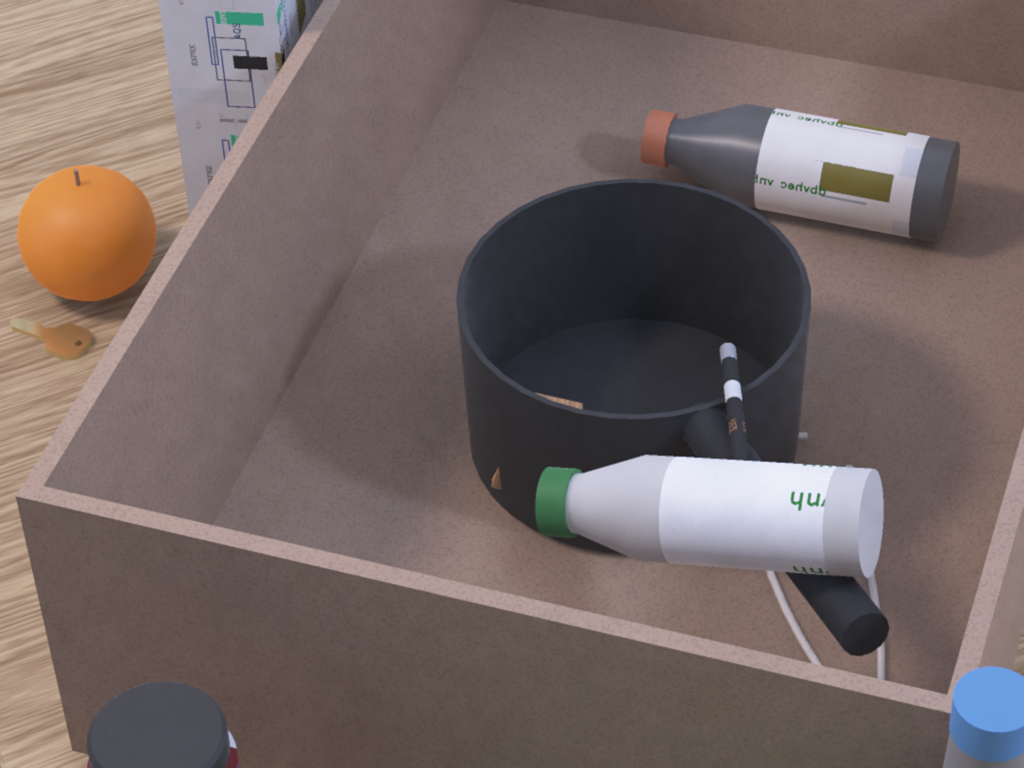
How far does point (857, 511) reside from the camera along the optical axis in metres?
1.159

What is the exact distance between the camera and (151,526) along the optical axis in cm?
116.3

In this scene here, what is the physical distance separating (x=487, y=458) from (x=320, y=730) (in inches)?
8.03

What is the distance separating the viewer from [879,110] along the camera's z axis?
160.4cm

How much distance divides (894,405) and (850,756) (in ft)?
1.151

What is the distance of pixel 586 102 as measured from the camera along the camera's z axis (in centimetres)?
161.7

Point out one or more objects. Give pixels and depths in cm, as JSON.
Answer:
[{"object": "pen", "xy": [734, 402], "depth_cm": 128.7}, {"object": "bottle", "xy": [812, 166], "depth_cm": 150.0}]

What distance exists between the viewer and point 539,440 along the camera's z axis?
1.326 metres

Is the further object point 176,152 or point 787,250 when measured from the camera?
point 176,152

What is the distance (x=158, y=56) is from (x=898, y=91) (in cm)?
43.2

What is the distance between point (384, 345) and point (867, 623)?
394mm

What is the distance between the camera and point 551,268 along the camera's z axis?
1439 mm

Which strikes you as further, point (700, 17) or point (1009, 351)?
point (700, 17)

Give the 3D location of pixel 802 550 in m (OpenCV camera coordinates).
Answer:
(0.120, 0.069, 1.170)

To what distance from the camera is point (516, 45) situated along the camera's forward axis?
1.657m

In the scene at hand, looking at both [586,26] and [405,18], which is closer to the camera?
[405,18]

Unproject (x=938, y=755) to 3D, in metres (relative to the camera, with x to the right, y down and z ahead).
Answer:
(0.166, 0.144, 1.100)

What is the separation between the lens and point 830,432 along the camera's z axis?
56.03 inches
